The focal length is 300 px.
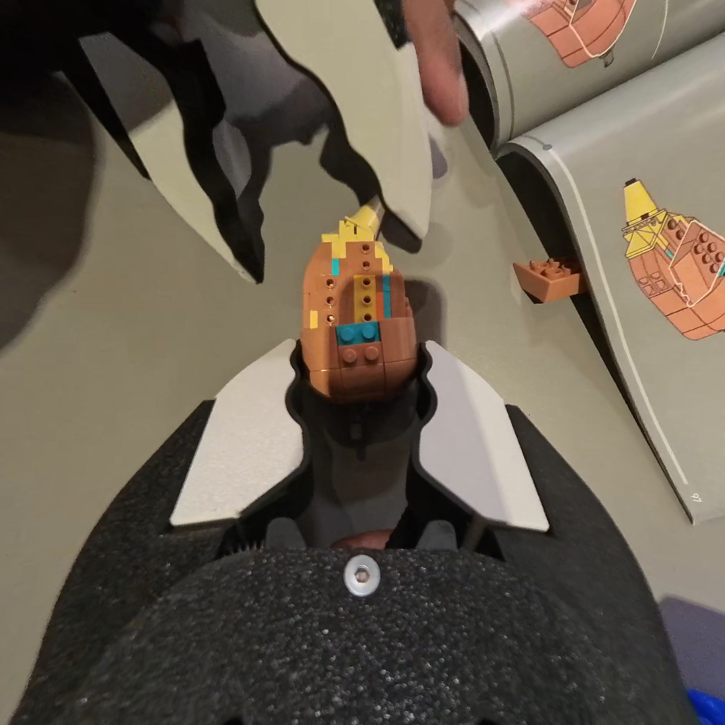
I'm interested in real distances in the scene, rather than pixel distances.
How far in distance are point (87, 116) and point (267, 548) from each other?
278 millimetres

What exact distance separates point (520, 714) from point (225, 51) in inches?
11.18

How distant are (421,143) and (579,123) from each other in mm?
78

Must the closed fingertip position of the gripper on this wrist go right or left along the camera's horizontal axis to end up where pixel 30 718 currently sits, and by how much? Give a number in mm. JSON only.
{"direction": "left", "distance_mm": 42}

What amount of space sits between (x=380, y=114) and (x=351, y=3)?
0.023 metres

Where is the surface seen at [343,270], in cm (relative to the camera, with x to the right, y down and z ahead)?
(-0.8, -4.1, 13.6)

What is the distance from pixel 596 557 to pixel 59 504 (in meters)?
0.247

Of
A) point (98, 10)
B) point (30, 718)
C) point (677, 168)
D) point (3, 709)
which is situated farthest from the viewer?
point (3, 709)

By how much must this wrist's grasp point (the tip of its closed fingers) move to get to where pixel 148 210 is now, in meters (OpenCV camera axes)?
(-0.124, -0.081, 0.033)

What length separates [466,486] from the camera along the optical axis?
0.069m

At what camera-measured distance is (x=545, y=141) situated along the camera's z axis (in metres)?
0.123

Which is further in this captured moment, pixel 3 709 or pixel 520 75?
pixel 3 709

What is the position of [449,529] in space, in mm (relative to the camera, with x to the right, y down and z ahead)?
(17, 33, 60)

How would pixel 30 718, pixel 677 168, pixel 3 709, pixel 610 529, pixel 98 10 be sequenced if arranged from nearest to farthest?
pixel 30 718 → pixel 610 529 → pixel 98 10 → pixel 677 168 → pixel 3 709

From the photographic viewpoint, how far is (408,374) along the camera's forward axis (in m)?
0.118

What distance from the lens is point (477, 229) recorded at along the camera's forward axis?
0.485ft

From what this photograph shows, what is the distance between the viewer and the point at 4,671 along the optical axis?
168 millimetres

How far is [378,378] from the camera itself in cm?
11.5

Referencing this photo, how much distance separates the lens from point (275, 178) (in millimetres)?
167

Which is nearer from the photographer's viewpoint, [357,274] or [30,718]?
[30,718]

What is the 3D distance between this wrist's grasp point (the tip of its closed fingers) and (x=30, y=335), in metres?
0.205

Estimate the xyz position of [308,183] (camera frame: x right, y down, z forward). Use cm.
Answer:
(-2.9, -9.6, 16.3)

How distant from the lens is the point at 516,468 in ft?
0.241

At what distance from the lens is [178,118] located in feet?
0.343

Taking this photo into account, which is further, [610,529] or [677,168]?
[677,168]

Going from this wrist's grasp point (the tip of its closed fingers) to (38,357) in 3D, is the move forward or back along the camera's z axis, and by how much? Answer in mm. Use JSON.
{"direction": "forward", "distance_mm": 37}

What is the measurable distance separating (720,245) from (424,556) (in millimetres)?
163
